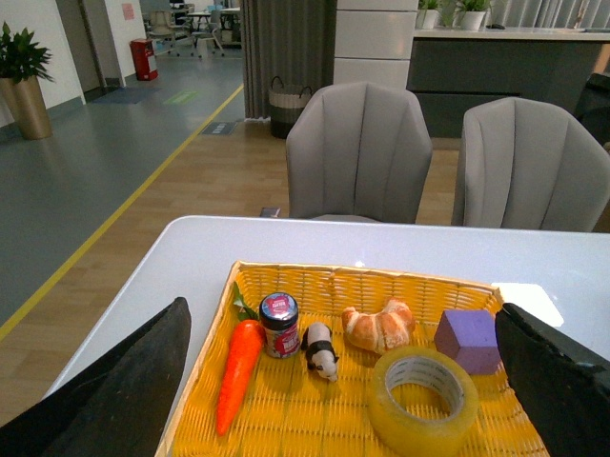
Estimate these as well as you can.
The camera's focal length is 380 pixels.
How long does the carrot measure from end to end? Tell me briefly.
I'd say 5.3 inches.
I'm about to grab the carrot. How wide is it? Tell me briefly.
The carrot: about 1.2 inches.
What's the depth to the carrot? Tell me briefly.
Depth: 18.4 inches.
